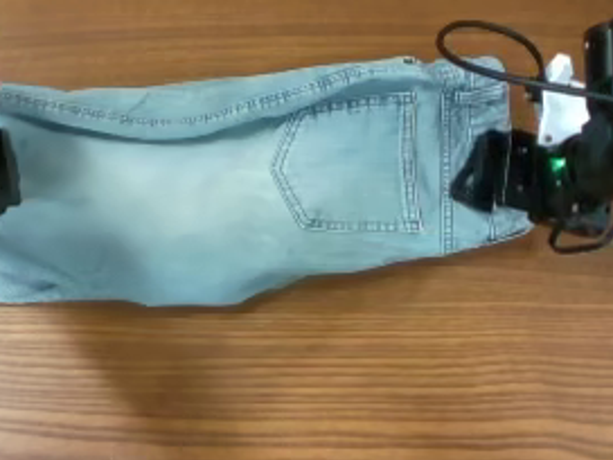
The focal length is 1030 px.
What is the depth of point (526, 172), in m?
0.830
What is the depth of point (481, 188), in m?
0.844
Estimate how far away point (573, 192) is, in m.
0.792
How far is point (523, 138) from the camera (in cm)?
83.3
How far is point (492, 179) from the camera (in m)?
0.842
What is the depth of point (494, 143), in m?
0.847
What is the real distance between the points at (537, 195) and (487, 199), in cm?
4.0
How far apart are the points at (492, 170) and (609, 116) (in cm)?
16.8
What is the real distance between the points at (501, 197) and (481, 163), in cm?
3.7
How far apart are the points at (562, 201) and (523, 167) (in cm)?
4.2
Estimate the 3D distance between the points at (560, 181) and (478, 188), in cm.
6.9
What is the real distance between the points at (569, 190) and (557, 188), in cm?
1.2
